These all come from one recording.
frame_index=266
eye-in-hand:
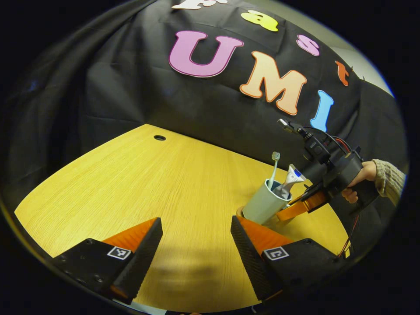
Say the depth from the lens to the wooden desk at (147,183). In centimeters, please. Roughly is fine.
30 cm.
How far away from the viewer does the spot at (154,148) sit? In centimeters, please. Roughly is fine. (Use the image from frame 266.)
47 cm.
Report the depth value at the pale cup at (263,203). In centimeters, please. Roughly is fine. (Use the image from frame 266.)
27 cm.
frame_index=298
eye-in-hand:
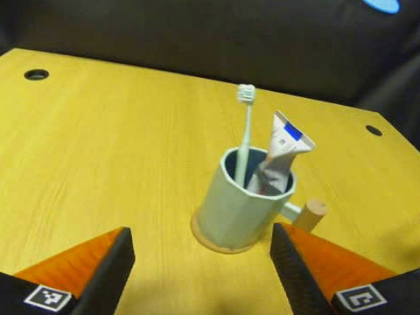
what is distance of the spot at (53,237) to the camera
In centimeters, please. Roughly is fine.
24 cm.
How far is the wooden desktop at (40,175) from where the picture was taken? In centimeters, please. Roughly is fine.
29 cm.
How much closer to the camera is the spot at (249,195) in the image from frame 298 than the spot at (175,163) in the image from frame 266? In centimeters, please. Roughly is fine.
20 cm.
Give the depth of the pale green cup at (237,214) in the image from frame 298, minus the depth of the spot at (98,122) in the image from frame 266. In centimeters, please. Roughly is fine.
-26 cm.
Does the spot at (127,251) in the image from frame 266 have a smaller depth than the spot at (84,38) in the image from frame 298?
Yes.
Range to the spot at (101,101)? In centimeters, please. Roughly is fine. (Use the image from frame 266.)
47 cm.
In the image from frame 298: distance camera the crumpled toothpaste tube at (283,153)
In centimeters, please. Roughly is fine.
21 cm.
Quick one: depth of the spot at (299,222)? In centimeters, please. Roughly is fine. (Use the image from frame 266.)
36 cm.
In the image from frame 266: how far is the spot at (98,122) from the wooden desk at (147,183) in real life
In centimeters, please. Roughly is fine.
53 cm.
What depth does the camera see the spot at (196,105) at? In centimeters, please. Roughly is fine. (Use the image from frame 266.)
61 cm.
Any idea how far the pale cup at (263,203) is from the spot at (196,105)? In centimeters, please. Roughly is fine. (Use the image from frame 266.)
54 cm.
